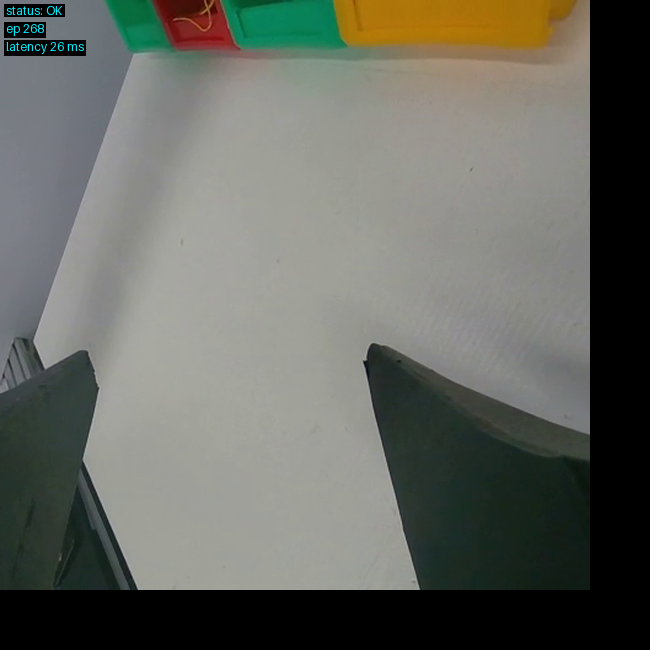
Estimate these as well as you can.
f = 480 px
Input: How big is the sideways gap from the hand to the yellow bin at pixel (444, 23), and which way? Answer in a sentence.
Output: The lateral offset of the yellow bin at pixel (444, 23) from the gripper fingertips is 4.1 in to the right.
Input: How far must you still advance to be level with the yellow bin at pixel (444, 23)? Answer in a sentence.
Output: The fingertips would draw level with the yellow bin at pixel (444, 23) after a forward move of 6.8 in.
